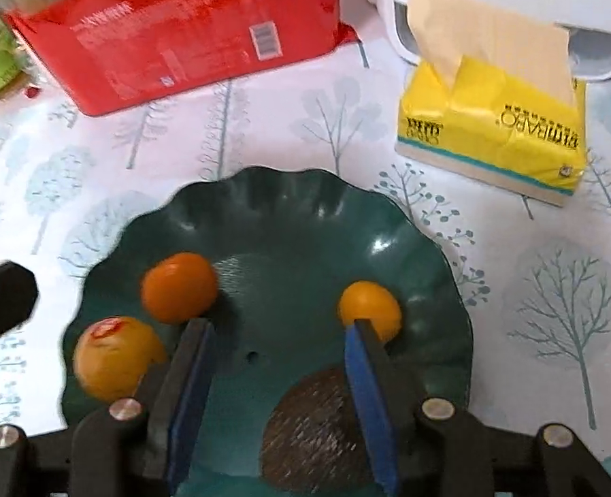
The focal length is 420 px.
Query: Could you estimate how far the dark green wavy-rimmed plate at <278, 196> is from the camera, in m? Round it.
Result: 0.27 m
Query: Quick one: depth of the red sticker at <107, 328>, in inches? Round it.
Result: 8 in
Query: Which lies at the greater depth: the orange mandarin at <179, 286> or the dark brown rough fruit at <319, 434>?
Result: The orange mandarin
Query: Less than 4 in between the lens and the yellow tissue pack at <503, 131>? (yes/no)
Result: No
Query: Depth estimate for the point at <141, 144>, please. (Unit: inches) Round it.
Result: 14 in
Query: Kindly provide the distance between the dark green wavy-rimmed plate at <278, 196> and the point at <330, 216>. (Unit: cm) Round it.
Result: 4 cm
